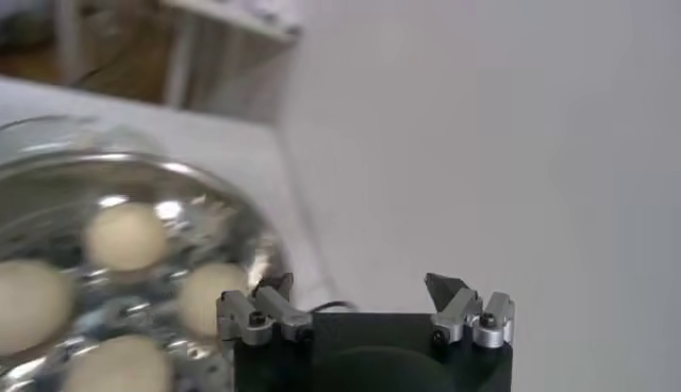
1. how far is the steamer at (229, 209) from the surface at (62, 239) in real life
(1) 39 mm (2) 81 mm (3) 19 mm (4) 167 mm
4
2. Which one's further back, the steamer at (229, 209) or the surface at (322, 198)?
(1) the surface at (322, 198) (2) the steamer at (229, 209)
1
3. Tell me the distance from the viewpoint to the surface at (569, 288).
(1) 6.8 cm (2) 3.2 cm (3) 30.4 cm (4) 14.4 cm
3
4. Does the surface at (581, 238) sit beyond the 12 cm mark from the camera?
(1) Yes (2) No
1
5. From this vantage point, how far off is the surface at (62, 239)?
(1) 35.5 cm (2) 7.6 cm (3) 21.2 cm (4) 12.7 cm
1
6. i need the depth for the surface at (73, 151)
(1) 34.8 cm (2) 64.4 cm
1
